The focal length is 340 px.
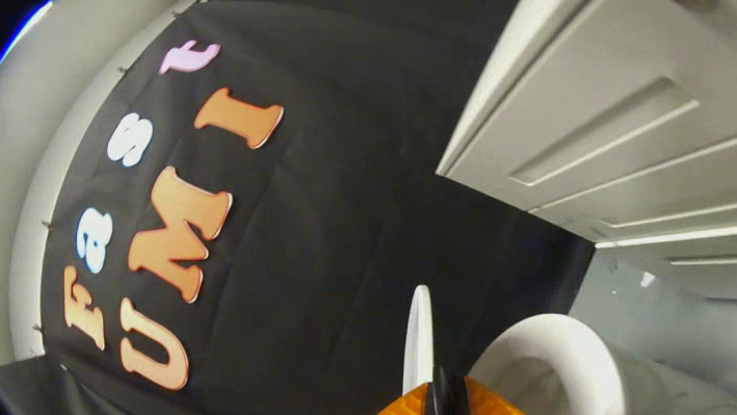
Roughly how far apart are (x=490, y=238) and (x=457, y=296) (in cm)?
23.4

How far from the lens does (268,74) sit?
1027 mm

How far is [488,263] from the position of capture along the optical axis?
39.22 inches

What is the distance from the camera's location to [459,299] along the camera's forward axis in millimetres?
998

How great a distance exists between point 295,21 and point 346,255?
0.956 meters

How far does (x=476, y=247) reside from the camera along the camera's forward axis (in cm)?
99.8

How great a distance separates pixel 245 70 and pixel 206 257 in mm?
704

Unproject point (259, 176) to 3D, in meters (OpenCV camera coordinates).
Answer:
(-0.337, -0.114, 1.008)

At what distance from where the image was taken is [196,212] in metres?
1.001

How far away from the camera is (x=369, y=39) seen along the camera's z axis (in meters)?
1.029

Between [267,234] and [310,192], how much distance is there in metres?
0.191

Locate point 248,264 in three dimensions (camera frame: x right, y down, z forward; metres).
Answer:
(-0.376, 0.187, 0.998)

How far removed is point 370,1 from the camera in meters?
1.002

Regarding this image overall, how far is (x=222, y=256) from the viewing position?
0.998 meters
